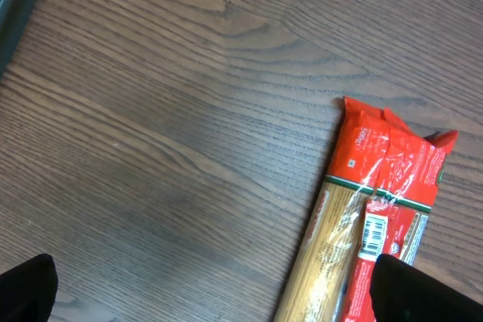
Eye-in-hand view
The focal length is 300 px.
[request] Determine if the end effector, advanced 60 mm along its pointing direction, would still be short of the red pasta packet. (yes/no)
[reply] Yes.
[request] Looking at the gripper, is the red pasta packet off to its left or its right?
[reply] I'm going with right.
